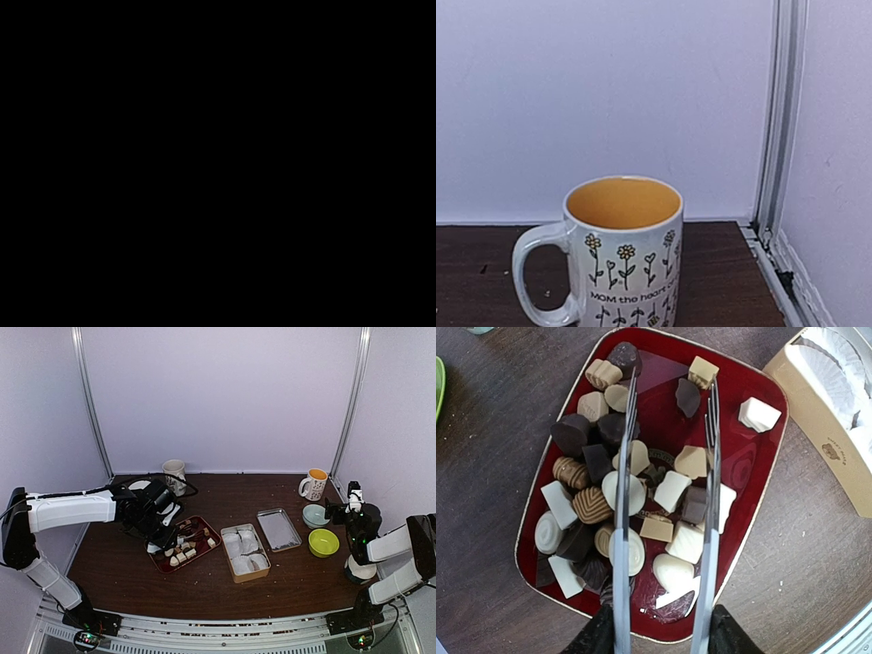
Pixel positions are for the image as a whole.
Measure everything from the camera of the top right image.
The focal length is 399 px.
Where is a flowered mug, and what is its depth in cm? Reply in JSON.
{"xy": [628, 264], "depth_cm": 25.9}
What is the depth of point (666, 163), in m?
0.49
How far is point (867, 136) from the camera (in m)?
0.30
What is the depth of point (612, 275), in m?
0.26
